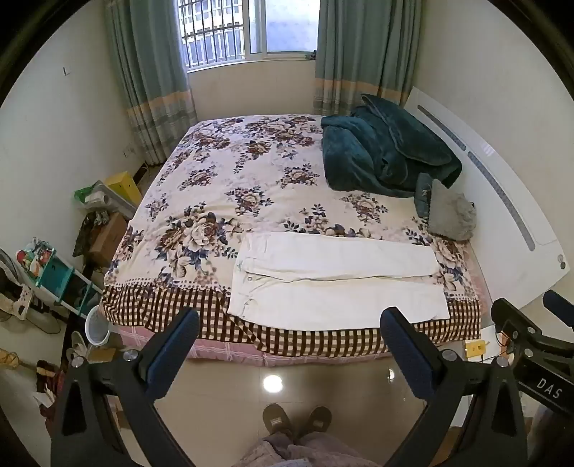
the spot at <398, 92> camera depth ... 4.7 ft
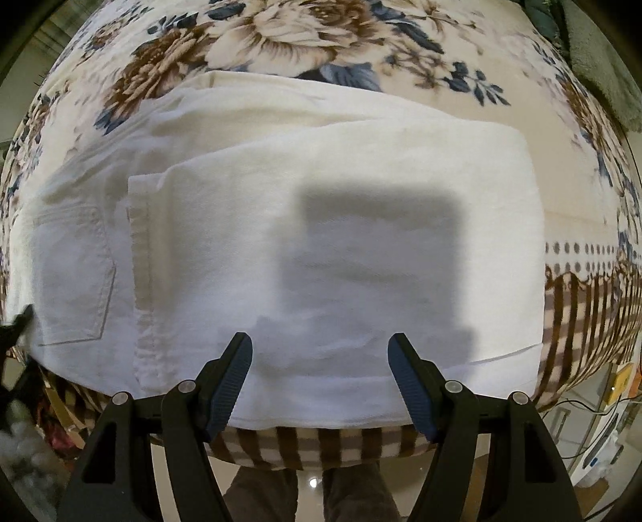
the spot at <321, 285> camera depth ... 0.4 ft
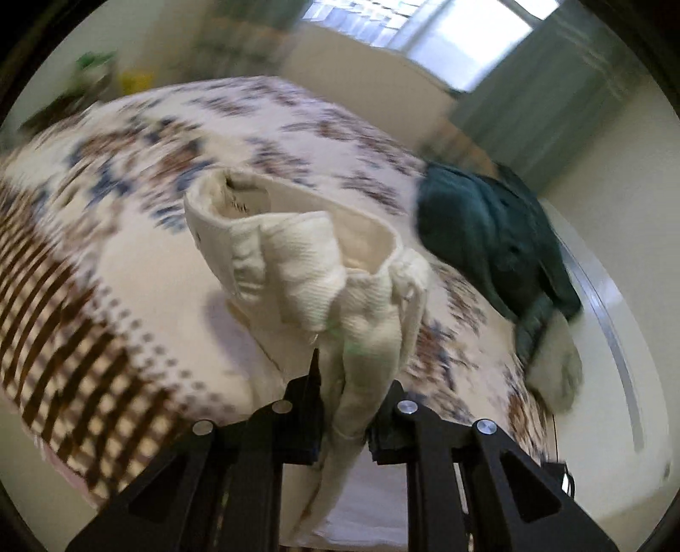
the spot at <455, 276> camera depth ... 2.4 ft
